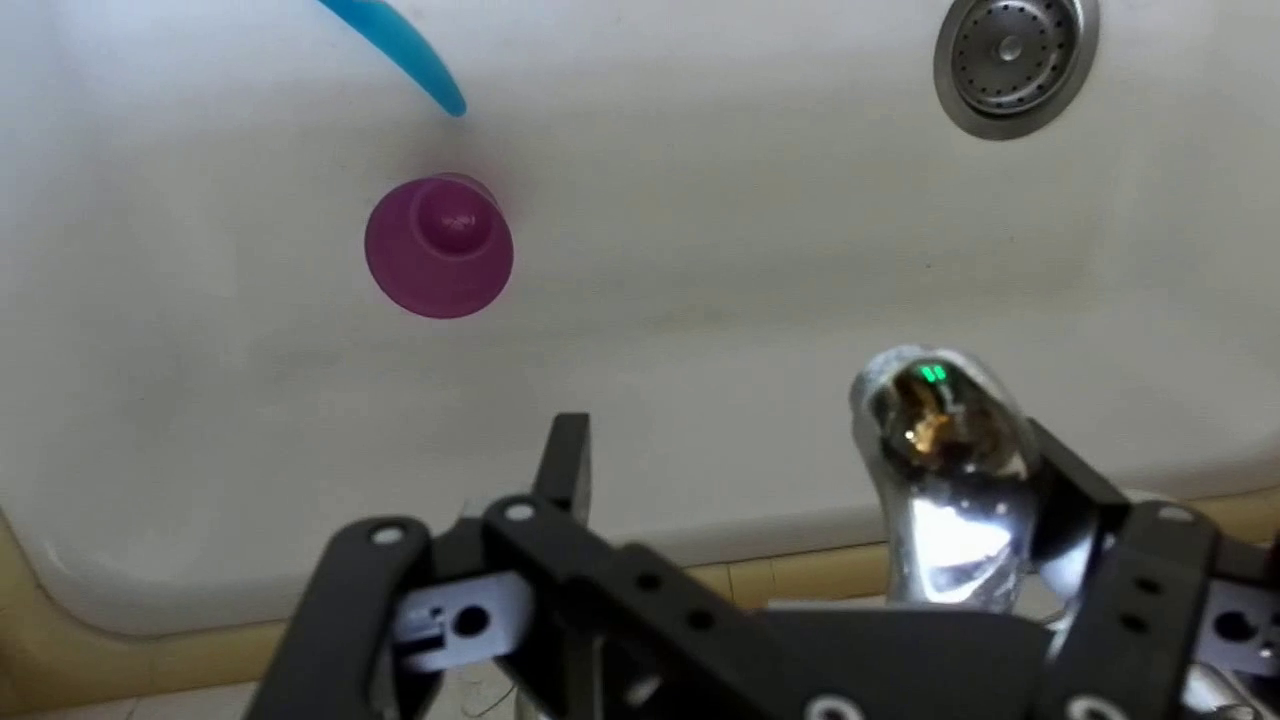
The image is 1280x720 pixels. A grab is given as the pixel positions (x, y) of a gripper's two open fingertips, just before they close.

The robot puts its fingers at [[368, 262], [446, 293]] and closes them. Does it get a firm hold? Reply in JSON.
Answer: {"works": false, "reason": "finger_hits_object"}

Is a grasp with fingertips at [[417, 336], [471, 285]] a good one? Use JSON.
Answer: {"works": false, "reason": "finger_hits_object"}

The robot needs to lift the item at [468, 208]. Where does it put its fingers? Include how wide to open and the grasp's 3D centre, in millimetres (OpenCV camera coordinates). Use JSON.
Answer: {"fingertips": [[373, 198], [515, 266]], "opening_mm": 90, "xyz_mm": [-120, -78, 441]}

